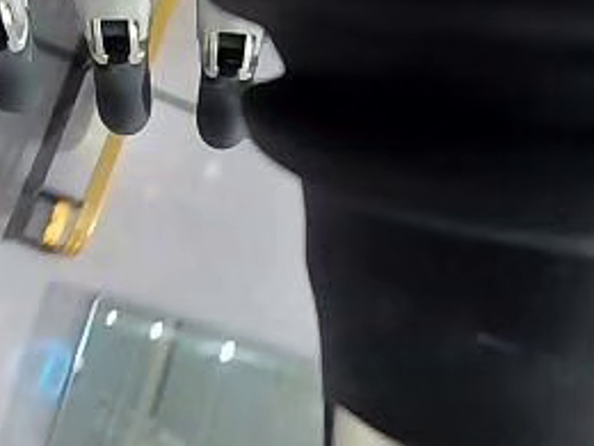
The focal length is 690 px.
measured depth of pixel (195, 248) - 68.4 centimeters
measured depth of pixel (113, 62) - 15.7 centimeters
measured depth of pixel (563, 204) - 6.3 centimeters
measured depth of pixel (81, 298) - 62.1 centimeters
measured depth of pixel (391, 264) - 7.5 centimeters
measured depth of pixel (538, 346) - 7.3 centimeters
